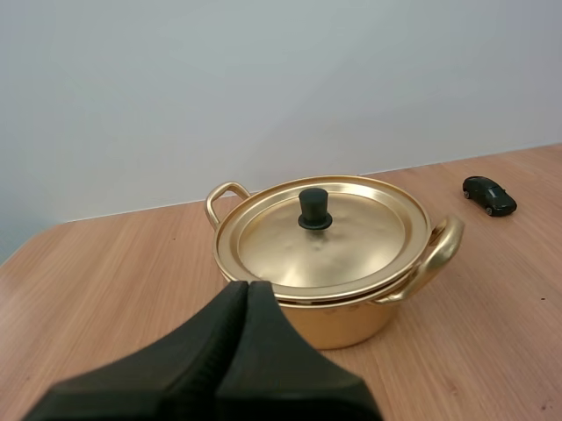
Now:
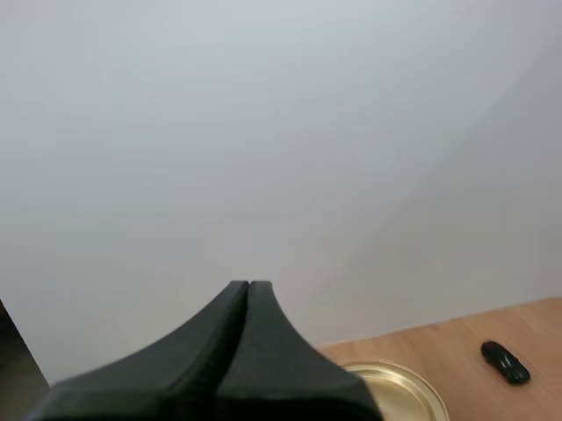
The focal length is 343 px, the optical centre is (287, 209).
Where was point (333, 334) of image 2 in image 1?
[294, 175]
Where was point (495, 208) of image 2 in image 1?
[510, 19]
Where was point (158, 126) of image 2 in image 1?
out of view
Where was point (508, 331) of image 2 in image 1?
[494, 173]
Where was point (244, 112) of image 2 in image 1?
out of view
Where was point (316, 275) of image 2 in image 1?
[278, 96]
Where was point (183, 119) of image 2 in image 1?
out of view
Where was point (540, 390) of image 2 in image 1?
[524, 220]
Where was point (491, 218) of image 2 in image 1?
[501, 34]
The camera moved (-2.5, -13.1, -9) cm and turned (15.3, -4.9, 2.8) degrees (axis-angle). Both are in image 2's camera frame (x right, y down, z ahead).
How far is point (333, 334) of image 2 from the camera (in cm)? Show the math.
Match in image 1: (294, 175)
Lens distortion: small
With the camera's turn undone = (294, 175) rotated by (-15.3, 4.9, -2.8) degrees = (324, 266)
Disparity in y = 266 − 334 = -68 px
Pixels from centre = 266 − 209 = 57 px
Depth = (focal length × move down − pixels from centre × move ahead) / disparity = (343 × (-13.1) − 57 × (-9)) / (-68) = (-4493.3 − (-513)) / (-68) = -3980.3 / (-68) = 58.5 cm
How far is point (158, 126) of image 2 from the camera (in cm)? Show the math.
Match in image 1: out of view, so can't triangulate
Depth by eye ≈ 47.1 cm
